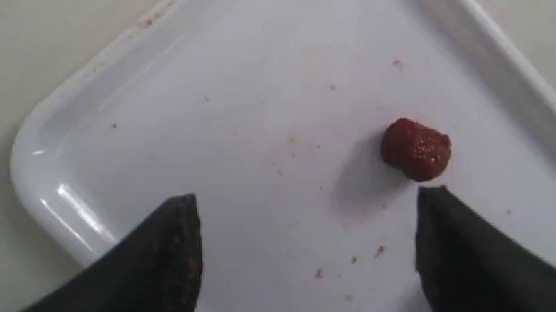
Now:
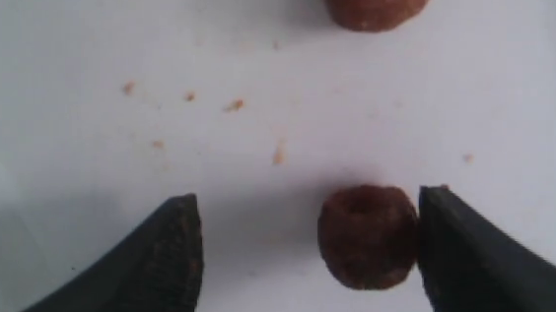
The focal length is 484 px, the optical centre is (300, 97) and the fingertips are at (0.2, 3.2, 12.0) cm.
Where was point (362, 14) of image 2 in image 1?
[415, 168]
